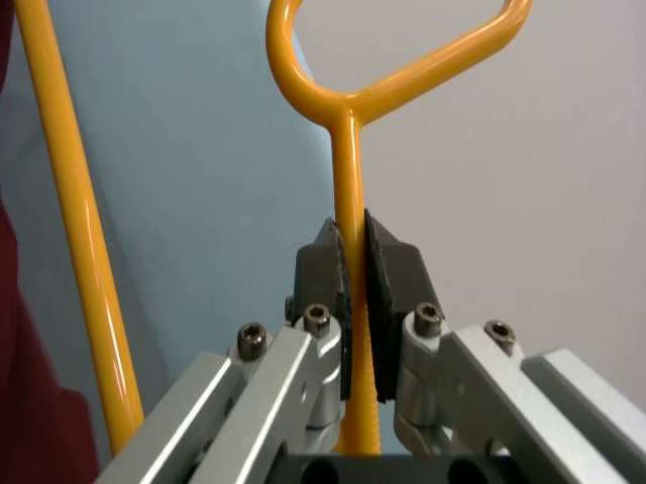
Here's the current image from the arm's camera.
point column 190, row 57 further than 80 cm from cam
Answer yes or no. No
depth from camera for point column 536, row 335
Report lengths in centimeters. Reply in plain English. Maybe 59.0 cm.
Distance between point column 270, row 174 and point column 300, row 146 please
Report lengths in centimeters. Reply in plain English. Estimated: 6.0 cm.
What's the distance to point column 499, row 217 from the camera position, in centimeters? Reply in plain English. I'd estimate 60.8 cm.
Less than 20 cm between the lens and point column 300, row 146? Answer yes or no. No
